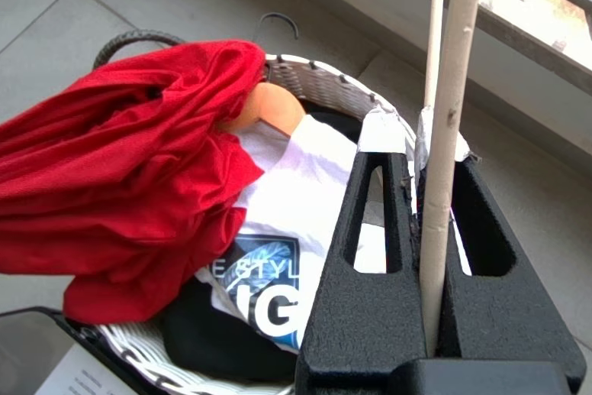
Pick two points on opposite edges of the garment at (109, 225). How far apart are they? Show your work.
Real span ≈ 21.5 cm
Edge pixels: (47, 100), (153, 313)
Span in pixels = √((153 − 47)² + (313 − 100)²) = 238 px
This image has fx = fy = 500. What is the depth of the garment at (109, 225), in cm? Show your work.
Distance from the camera = focal length × real span ÷ span in pixels = 500 × 21.5 ÷ 238 = 45.2 cm
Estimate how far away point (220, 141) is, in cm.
45.5
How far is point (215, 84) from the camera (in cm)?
43.9
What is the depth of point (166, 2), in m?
0.979
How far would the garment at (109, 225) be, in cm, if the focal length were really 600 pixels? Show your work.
Distance from the camera = focal length × real span ÷ span in pixels = 600 × 21.5 ÷ 238 = 54.2 cm
